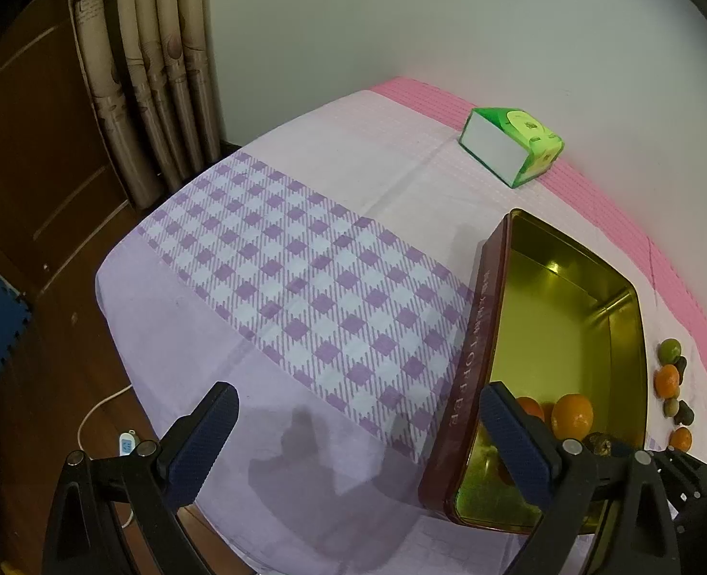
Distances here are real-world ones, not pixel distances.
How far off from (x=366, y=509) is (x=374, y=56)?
0.691 metres

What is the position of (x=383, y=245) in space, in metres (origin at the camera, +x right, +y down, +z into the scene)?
(0.024, -0.034, 0.237)

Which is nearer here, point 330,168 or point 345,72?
point 330,168

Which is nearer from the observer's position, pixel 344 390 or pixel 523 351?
pixel 344 390

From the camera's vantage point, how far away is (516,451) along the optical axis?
7.1cm

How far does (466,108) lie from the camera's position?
42.3cm

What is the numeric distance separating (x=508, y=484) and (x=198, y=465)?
194 mm

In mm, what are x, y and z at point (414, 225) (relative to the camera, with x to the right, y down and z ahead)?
(54, -54, 253)

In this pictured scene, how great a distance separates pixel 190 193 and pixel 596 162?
0.606 meters

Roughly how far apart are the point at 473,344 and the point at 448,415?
0.161 ft

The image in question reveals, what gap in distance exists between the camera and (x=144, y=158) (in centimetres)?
72.2

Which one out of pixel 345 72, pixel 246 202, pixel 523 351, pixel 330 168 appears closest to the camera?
pixel 523 351

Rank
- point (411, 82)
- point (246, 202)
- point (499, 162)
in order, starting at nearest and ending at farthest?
point (246, 202), point (499, 162), point (411, 82)

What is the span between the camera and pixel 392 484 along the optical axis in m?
0.151

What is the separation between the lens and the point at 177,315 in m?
0.189

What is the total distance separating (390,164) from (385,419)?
0.813ft

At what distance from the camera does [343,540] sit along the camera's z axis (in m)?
0.130

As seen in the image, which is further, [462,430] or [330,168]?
[330,168]

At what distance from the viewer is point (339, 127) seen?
326 mm

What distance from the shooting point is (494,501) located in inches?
5.74

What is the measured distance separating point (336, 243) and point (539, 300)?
18.7cm

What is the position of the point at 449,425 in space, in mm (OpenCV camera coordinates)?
(58, 83, 158)

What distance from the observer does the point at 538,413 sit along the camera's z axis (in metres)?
0.156
